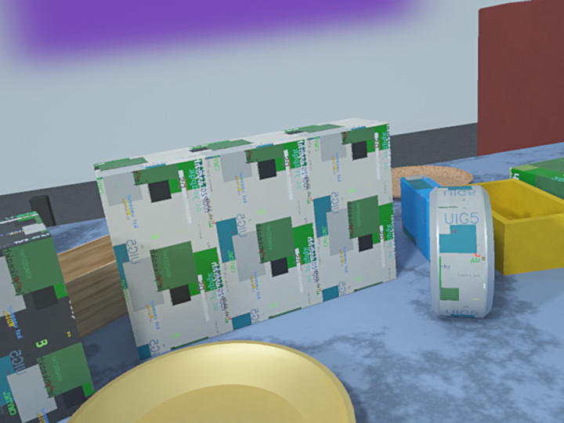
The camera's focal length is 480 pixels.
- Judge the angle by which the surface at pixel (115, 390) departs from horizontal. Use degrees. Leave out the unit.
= 49
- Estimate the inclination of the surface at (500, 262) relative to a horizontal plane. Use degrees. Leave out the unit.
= 90
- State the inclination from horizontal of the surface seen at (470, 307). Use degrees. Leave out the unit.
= 60
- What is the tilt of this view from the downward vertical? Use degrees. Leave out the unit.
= 72
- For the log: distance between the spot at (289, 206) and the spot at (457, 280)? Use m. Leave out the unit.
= 0.12
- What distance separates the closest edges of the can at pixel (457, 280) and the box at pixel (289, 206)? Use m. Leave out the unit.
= 0.03
